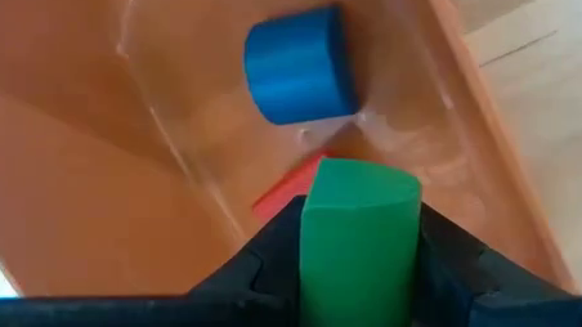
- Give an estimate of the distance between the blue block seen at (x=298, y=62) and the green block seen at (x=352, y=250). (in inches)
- Best guess: 3.0 in.
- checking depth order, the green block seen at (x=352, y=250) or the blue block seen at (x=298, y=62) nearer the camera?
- It looks like the green block is nearer.
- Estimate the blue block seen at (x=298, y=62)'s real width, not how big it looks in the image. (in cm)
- Around 3.5 cm across.
